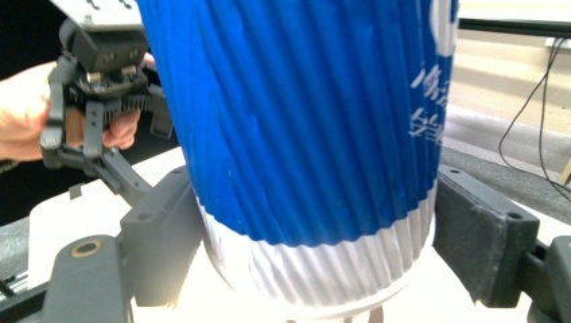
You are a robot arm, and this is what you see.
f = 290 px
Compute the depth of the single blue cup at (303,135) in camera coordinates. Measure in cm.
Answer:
Approx. 5.1 cm
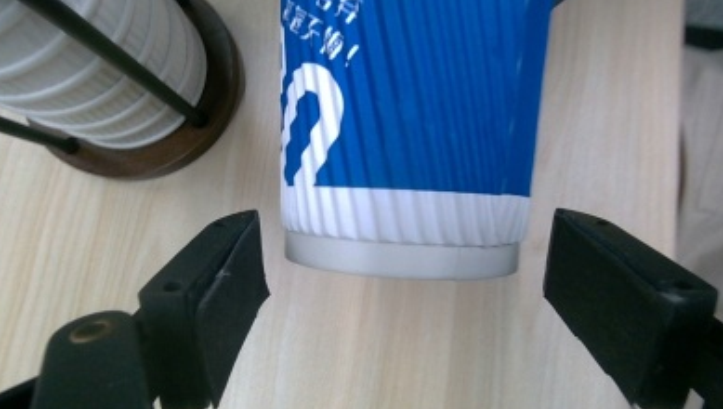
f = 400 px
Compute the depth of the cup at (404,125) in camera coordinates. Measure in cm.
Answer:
Approx. 7.7 cm
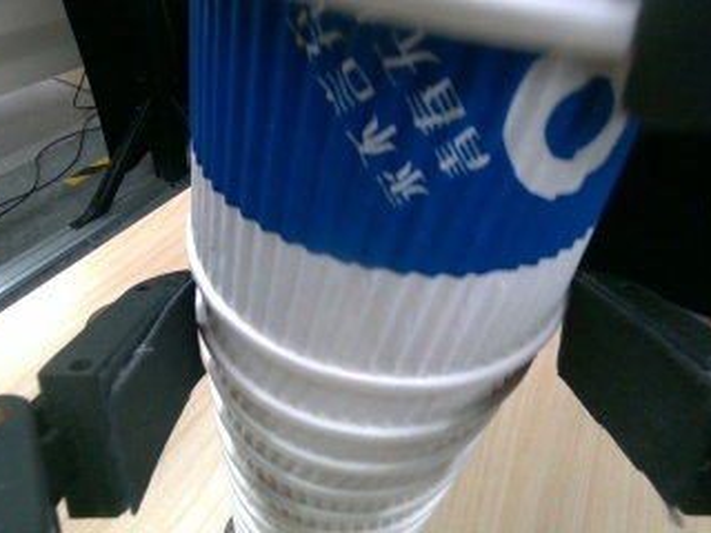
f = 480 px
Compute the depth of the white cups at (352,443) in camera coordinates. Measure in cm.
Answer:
Approx. 8.1 cm
